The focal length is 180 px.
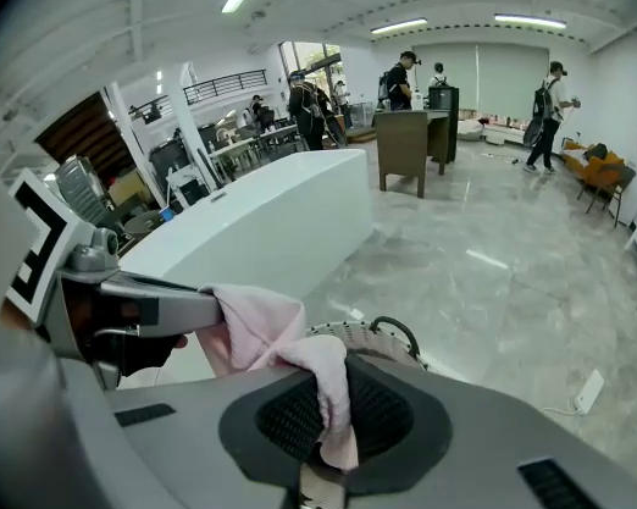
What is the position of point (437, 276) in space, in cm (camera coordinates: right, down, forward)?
(62.6, 11.3, 85.5)

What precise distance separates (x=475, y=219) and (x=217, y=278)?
5.414 ft

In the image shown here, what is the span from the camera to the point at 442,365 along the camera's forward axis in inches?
21.57

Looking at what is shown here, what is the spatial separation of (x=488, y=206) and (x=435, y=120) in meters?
1.113

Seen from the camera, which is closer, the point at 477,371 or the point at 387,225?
the point at 477,371

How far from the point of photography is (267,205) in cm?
67.4

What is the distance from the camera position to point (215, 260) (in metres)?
0.598

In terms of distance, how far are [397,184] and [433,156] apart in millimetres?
629

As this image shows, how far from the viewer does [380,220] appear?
1.365 m

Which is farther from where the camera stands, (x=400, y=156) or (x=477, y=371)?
(x=400, y=156)

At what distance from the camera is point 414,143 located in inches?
49.18

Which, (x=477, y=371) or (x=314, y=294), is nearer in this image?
(x=477, y=371)

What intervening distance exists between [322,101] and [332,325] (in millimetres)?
2984

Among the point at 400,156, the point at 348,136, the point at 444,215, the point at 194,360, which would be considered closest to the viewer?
the point at 194,360

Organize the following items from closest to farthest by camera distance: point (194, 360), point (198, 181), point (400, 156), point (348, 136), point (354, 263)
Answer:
point (194, 360) → point (354, 263) → point (400, 156) → point (198, 181) → point (348, 136)

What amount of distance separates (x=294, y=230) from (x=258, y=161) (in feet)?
11.753

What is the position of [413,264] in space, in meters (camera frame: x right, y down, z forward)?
(0.534, 0.052, 0.963)

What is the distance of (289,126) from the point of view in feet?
10.949

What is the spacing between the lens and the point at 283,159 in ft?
4.398

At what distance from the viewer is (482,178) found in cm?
157.8

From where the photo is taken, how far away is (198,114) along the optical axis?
157.27 inches

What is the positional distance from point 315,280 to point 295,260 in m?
0.199

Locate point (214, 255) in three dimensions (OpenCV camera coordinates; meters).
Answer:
(-0.351, 0.002, 0.591)
